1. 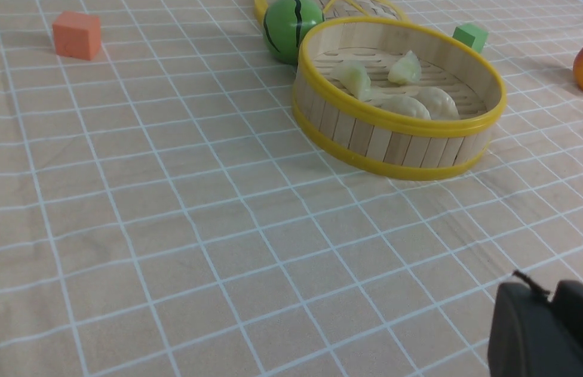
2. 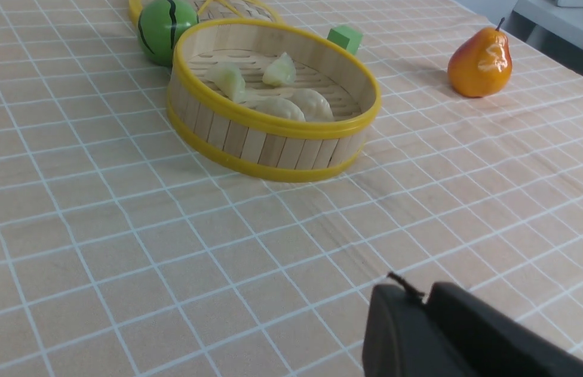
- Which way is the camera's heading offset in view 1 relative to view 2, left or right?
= left
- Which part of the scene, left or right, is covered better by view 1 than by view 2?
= left
